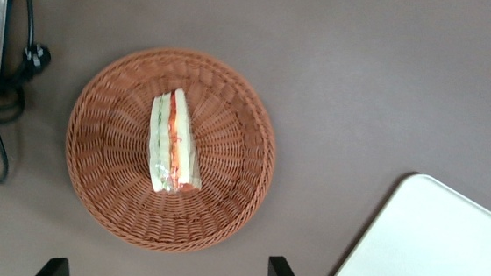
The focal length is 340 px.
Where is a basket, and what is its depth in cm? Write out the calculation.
Pixel: (110, 119)
Endpoints: (67, 150), (273, 150)
Size in pixels = 273 − 67 = 206 px
Physical size ≈ 29.0 cm
Distance = focal length × physical size / size in pixels = 340 × 29.0 / 206 = 47.9 cm
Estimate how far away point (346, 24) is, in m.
0.49
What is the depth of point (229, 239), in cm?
56.1
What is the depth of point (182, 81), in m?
0.49
